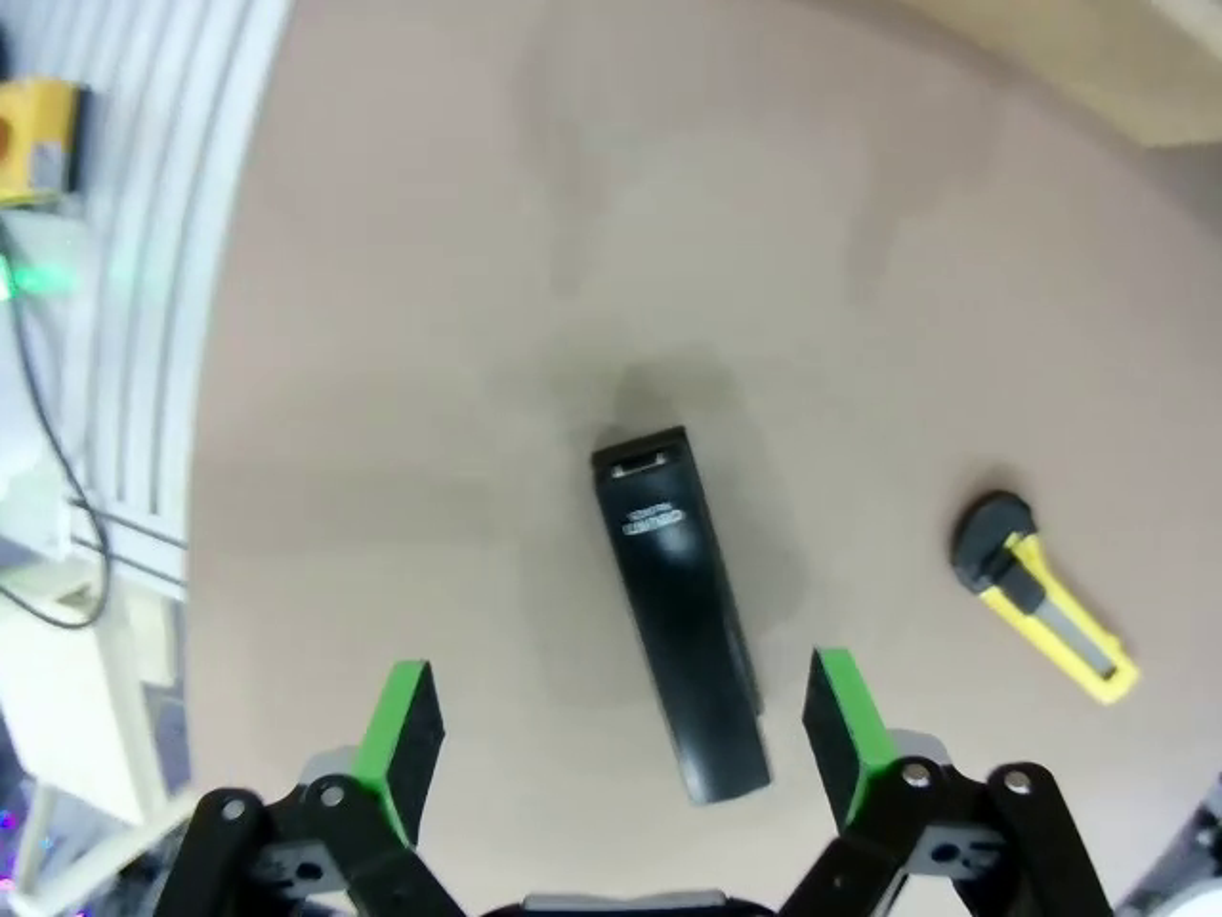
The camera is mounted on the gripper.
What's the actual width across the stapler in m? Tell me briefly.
That'd be about 0.030 m.
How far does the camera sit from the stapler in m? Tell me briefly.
Roughly 0.200 m.
